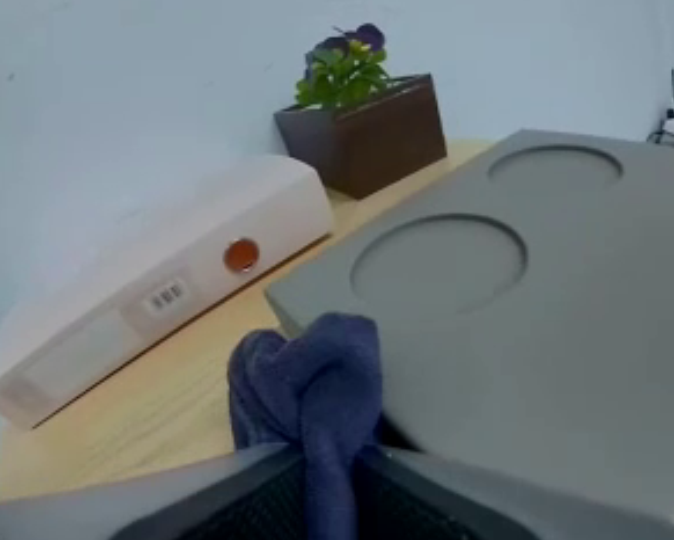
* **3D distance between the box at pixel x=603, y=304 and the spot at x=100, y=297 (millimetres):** 286
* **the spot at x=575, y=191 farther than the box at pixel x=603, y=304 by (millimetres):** 63
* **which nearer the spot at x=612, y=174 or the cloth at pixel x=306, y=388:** cloth at pixel x=306, y=388
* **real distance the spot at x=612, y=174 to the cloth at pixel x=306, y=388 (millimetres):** 206
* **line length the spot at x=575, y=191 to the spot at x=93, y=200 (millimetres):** 502
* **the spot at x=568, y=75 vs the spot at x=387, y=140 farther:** spot at x=568, y=75
